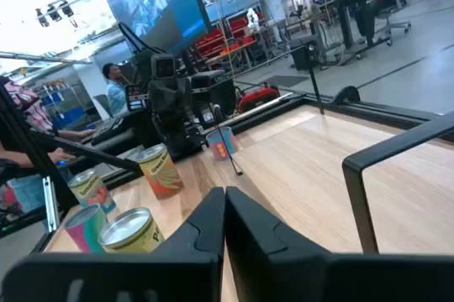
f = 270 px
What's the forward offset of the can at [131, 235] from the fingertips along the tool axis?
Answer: About 15.0 centimetres.
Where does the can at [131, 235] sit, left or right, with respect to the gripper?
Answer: Left.
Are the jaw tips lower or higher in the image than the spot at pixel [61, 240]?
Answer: Higher.
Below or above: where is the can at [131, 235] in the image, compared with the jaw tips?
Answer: Below.
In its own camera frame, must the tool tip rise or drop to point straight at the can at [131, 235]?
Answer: Down.
